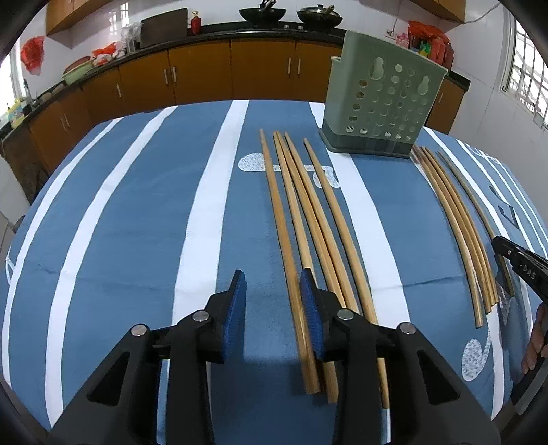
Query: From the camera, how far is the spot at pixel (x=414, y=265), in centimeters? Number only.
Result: 14.1
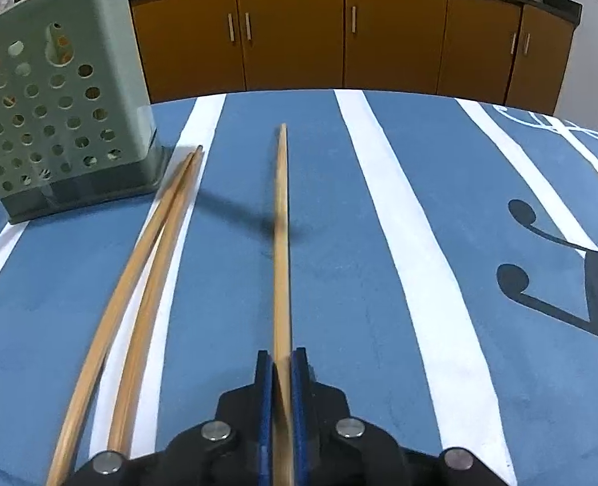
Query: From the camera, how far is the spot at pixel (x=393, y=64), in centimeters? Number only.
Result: 124.5
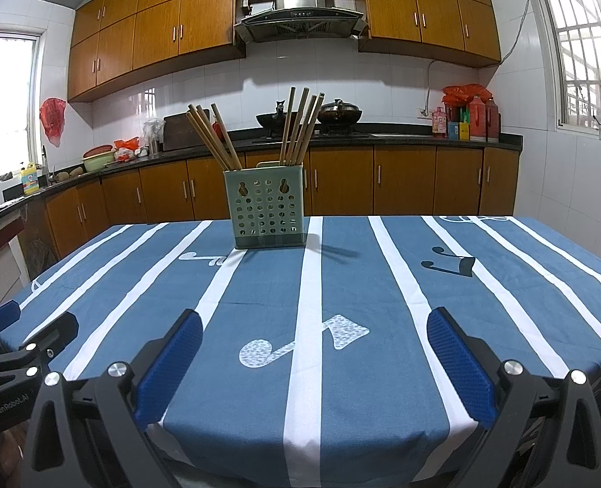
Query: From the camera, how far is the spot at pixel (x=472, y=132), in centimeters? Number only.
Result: 162.1
